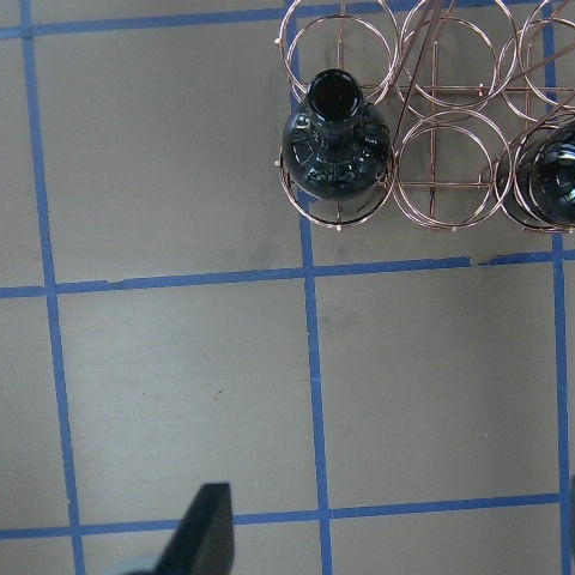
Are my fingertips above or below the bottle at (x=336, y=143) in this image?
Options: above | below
below
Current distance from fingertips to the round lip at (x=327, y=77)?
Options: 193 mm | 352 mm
193 mm
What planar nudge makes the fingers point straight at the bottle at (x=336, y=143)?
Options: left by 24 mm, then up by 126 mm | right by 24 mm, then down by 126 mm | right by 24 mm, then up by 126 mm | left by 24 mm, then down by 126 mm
left by 24 mm, then up by 126 mm
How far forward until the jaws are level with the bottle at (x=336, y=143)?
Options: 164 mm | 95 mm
164 mm
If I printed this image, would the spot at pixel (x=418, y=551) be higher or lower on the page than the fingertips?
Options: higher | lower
lower
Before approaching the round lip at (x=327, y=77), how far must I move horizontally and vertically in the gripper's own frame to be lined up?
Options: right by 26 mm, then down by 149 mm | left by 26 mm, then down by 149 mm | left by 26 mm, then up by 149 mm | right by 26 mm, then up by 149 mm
left by 26 mm, then up by 149 mm
